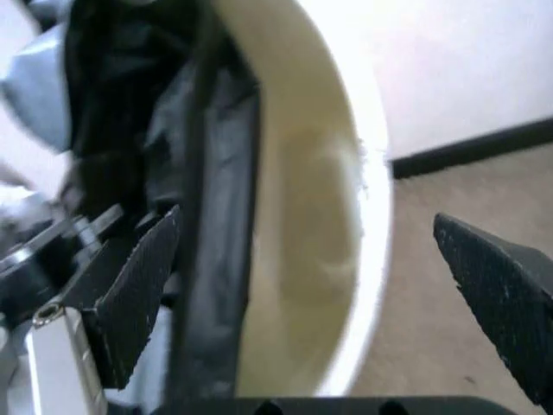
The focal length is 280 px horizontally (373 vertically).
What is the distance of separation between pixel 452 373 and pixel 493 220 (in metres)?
0.227

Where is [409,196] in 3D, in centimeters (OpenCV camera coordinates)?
(28.4, -2.0, 58.8)

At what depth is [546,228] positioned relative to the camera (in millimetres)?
473

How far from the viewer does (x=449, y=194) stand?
0.556 metres

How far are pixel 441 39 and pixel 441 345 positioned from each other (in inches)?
14.37

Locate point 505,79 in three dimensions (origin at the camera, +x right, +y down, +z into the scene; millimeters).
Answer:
(379, -159, 454)

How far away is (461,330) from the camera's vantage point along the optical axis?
0.460 meters

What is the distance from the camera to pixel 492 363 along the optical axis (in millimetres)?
428

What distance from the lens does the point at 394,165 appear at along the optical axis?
0.593m

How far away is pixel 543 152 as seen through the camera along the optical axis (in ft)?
1.716

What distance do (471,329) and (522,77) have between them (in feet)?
1.045

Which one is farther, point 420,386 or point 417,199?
point 417,199

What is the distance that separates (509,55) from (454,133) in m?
0.126

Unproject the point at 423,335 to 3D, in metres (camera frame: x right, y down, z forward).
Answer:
(0.258, 0.162, 0.478)

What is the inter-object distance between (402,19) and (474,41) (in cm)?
11.9

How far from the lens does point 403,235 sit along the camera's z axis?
1.841ft

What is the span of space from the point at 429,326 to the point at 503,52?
347mm

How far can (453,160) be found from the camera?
0.567 meters

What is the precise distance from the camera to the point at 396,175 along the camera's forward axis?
606mm

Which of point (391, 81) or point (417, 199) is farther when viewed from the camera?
point (417, 199)
